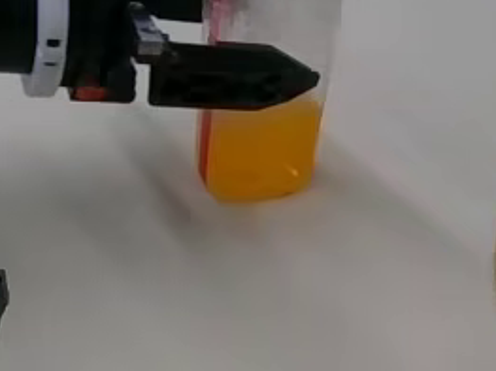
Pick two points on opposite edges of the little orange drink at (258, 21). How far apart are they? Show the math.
True span: about 5.8 cm
Endpoints: (208, 17), (338, 28)
Span in pixels = sqrt((338 - 208)^2 + (28 - 17)^2) = 130 px
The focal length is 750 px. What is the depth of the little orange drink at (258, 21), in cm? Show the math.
Distance from the camera = focal length * true span / span in pixels = 750 * 5.8 / 130 = 33.5 cm
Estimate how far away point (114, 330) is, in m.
0.301
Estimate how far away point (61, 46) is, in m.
0.282
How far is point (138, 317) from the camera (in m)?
0.306
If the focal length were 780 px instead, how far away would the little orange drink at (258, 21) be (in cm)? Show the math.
Distance from the camera = focal length * true span / span in pixels = 780 * 5.8 / 130 = 34.8 cm
